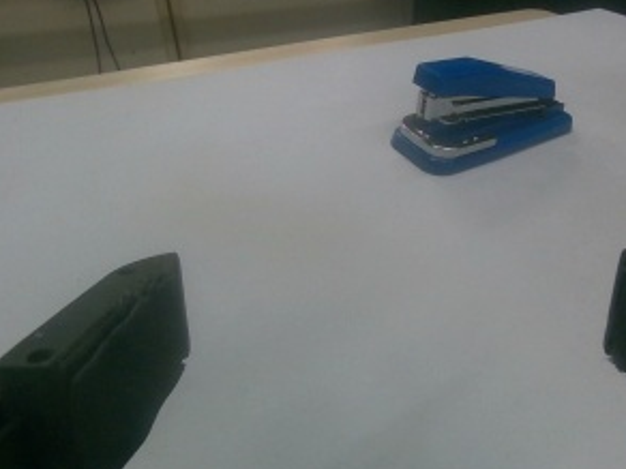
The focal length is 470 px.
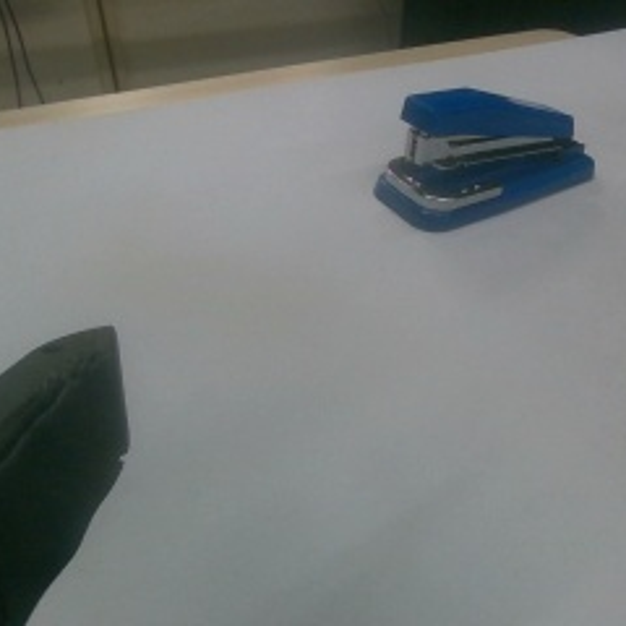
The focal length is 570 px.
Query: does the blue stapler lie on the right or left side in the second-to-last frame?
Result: Right
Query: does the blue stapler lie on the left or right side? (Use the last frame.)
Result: Right
